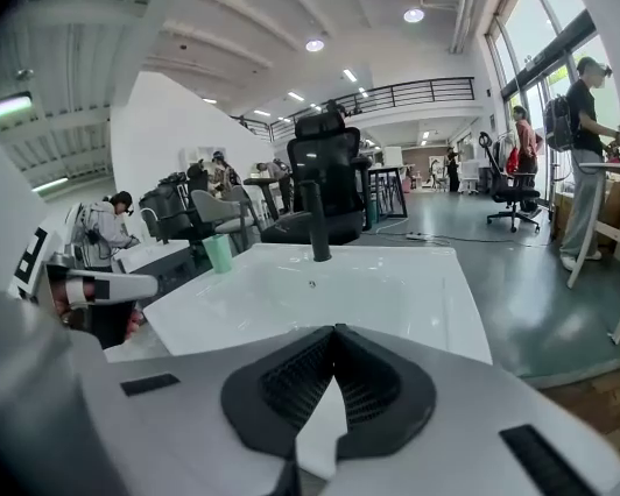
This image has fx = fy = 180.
Input: How far would I have to move to get from the basin at [310, 290] to pixel [182, 199] in a straight line, in inches? Just the number.
Output: 95.7
Input: If I'm looking through this camera, how far away is the basin at [310, 290], in inches? Just the number.
Output: 12.7
Input: Is the camera closer to pixel [182, 199] than to pixel [326, 243]? Answer yes or no.
Output: No
Input: Compute the norm of the vector from pixel [372, 324] to pixel [385, 253]. In inches, please. Just the number.
Output: 8.1
Input: Can you tell how far pixel [402, 90] is from the camera, in inches? Just the number.
Output: 136.4
Input: What's the range from the camera to pixel [274, 269], in inches? Just the number.
Output: 16.9
